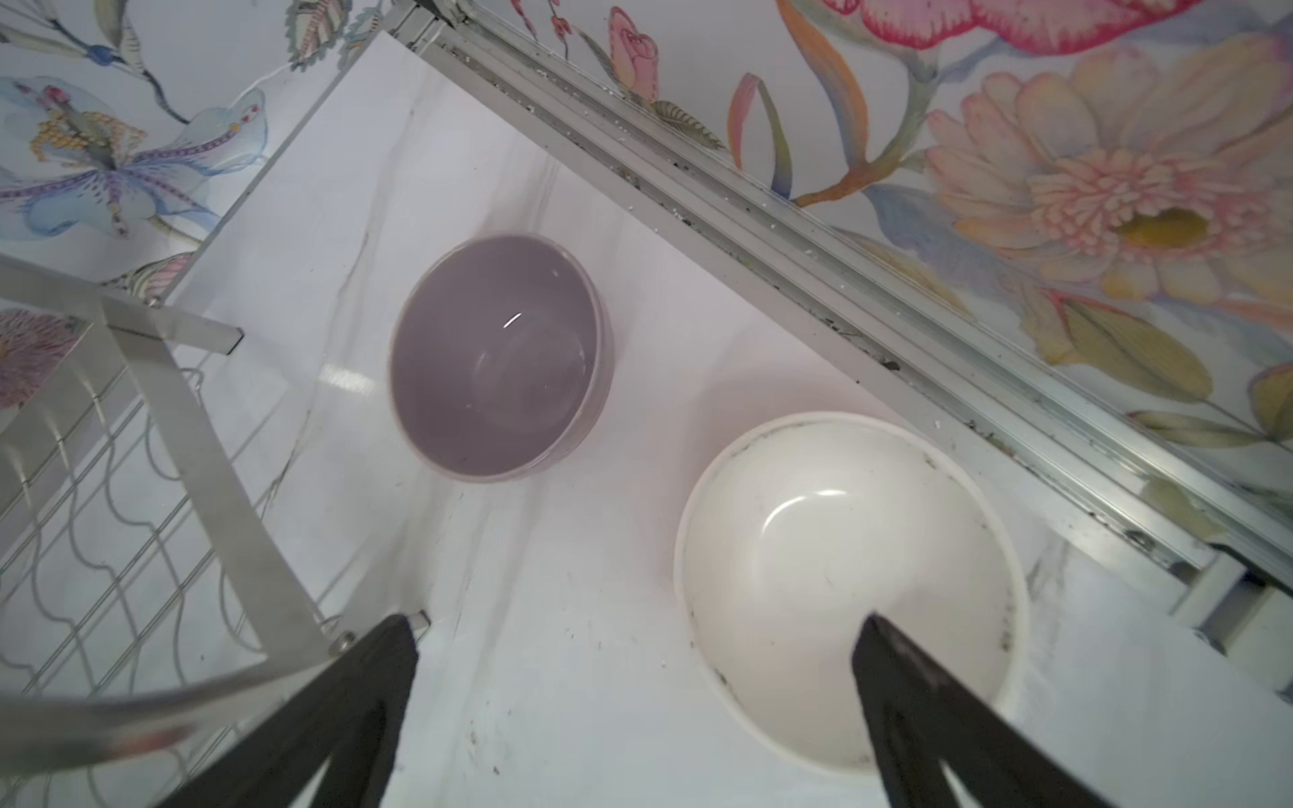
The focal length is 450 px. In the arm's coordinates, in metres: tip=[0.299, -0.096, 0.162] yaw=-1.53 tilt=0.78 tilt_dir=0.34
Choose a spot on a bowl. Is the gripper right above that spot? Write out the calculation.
Bowl: at (837, 523)
Spot straight below the gripper: (686, 582)
Offset right in the picture ≈ 0.062 m
Offset up in the picture ≈ 0.020 m
Picture right, in the arm's axes = (cos(yaw), sin(yaw)) = (cos(-1.53), sin(-1.53)) = (0.041, -0.999)
Picture up, in the arm's axes = (-sin(yaw), cos(yaw)) = (0.999, 0.041)
Move = offset right * picture right + offset up * picture up = 0.062 * (0.041, -0.999) + 0.020 * (0.999, 0.041) = (0.023, -0.061) m
New position = tip + move = (0.299, -0.096) + (0.023, -0.061) = (0.322, -0.157) m
Length of the move = sqrt(0.023^2 + (-0.061)^2) = 0.065 m
Lined up (within 0.02 m)? 0.065 >= 0.02, so no
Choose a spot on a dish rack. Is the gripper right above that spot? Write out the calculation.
Dish rack: at (163, 627)
Spot straight below the gripper: (686, 582)
Offset right in the picture ≈ -0.372 m
Offset up in the picture ≈ -0.045 m
Picture right, in the arm's axes = (cos(yaw), sin(yaw)) = (cos(-1.53), sin(-1.53)) = (0.041, -0.999)
Picture up, in the arm's axes = (-sin(yaw), cos(yaw)) = (0.999, 0.041)
Move = offset right * picture right + offset up * picture up = -0.372 * (0.041, -0.999) + (-0.045) * (0.999, 0.041) = (-0.060, 0.370) m
New position = tip + move = (0.299, -0.096) + (-0.060, 0.370) = (0.239, 0.274) m
Length of the move = sqrt((-0.060)^2 + 0.370^2) = 0.375 m
Lined up (within 0.02 m)? 0.375 >= 0.02, so no
